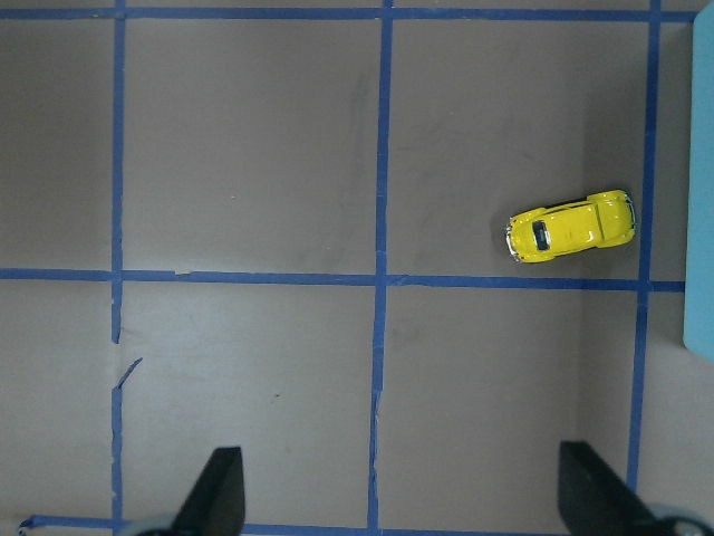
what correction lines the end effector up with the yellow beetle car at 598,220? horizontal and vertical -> right: 7.5 in and up: 2.9 in
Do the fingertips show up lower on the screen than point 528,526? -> no
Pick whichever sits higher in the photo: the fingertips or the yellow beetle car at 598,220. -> the yellow beetle car at 598,220
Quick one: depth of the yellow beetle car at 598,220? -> 17.2 in
